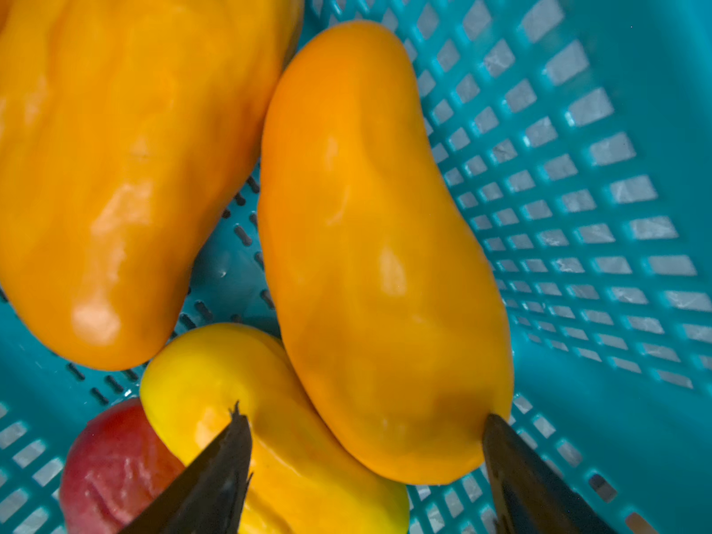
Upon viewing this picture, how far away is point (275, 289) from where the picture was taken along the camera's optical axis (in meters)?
0.104

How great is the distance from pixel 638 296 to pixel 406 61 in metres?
0.095

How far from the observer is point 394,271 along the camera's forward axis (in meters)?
0.083

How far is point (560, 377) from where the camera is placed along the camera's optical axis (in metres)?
0.136

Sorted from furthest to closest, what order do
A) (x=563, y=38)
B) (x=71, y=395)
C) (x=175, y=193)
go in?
(x=71, y=395) → (x=175, y=193) → (x=563, y=38)

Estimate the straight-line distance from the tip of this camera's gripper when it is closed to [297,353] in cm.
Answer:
3.3

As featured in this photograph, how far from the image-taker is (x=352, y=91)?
0.265 feet

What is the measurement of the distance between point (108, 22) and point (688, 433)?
0.662 feet

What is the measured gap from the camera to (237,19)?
8.3 centimetres

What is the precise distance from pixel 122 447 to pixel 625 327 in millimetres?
184

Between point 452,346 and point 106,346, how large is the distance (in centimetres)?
11.1

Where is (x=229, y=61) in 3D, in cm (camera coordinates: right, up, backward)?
(-3.6, 5.5, -8.6)

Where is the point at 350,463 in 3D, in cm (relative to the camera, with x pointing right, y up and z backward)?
(-0.2, -6.6, -10.8)

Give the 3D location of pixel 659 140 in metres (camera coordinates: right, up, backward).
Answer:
(0.062, 0.024, -0.058)

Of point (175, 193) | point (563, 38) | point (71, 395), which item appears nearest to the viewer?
point (563, 38)

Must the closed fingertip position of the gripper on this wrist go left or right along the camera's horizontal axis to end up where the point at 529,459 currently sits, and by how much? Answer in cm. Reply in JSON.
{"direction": "right", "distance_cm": 3.8}

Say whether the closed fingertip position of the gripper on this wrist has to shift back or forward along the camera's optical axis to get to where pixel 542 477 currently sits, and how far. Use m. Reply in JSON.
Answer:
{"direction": "back", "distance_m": 0.028}

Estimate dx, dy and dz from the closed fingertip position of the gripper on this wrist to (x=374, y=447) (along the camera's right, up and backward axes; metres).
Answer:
(0.002, -0.003, 0.003)

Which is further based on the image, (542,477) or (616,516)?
(616,516)

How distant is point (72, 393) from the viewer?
14.7 centimetres

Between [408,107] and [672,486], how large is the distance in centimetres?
14.4

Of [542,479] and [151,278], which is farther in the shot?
[151,278]

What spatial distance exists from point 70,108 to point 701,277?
162 millimetres

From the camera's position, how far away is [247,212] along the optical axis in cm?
14.0

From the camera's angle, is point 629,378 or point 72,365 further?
point 72,365

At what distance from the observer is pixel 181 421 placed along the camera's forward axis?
0.349ft

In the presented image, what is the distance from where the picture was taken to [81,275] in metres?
0.092
